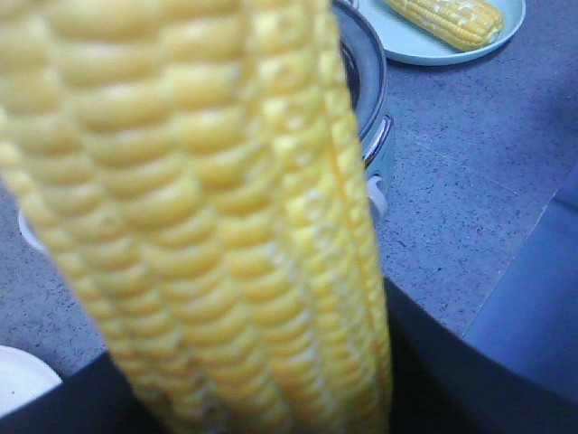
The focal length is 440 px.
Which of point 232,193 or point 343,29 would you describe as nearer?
point 232,193

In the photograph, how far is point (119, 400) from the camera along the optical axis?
2.82 inches

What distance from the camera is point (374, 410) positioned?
3.41 inches

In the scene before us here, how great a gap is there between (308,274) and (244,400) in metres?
0.025

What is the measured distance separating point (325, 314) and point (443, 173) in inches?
13.36

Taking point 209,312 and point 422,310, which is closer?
point 209,312

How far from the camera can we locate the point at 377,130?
261mm

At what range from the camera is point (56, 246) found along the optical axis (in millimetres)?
64

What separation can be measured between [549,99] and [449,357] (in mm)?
431

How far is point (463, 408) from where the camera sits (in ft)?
0.214

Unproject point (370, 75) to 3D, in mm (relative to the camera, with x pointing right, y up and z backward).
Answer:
(59, 79, -283)

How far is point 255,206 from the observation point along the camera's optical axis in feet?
0.207

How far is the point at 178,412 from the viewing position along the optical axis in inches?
3.00

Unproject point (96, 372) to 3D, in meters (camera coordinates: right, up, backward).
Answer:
(-0.032, -0.030, -0.079)

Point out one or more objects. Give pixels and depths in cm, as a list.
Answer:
- pale green plate (411, 50): 48.7 cm

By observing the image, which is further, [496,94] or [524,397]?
[496,94]

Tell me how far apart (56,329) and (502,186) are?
14.73 inches

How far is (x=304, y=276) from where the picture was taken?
7.0 cm
